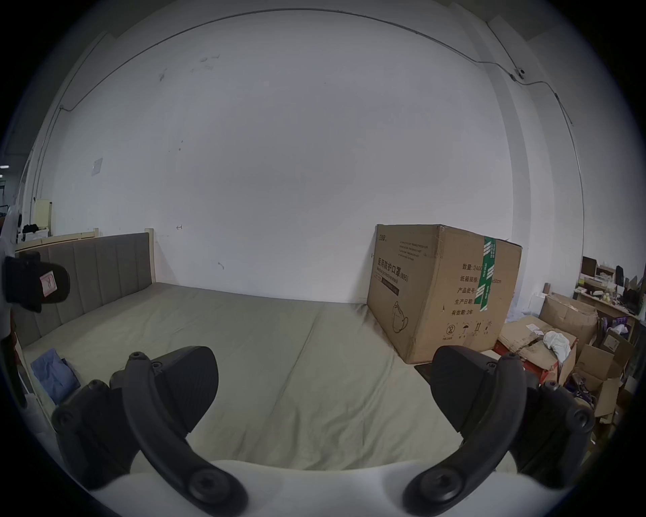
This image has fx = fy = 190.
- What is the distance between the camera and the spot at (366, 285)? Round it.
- 117 cm
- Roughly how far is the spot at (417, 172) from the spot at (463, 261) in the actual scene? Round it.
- 77 cm
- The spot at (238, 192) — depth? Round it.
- 103 cm
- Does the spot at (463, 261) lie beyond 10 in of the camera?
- yep
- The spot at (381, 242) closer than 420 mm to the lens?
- nope
